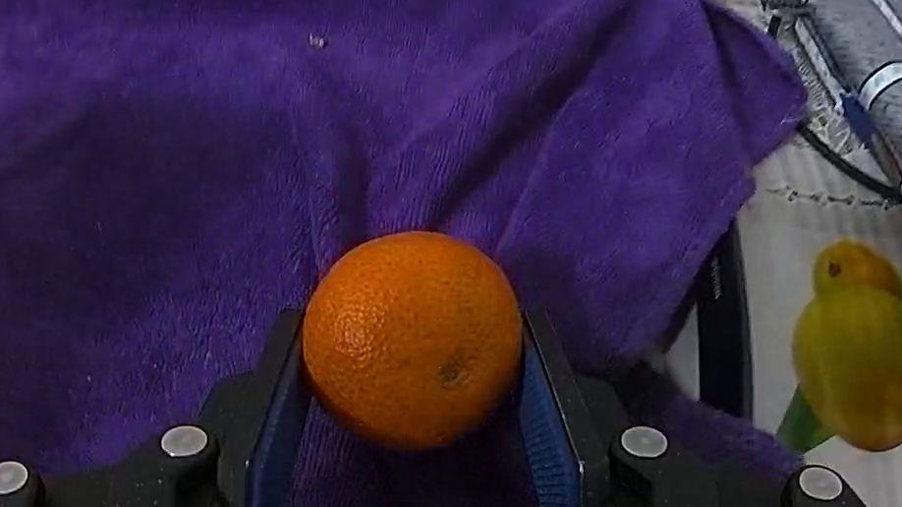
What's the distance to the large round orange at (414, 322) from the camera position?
about 9.9 centimeters

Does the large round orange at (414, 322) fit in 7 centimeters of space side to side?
yes

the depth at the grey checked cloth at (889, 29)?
about 15.0 centimeters

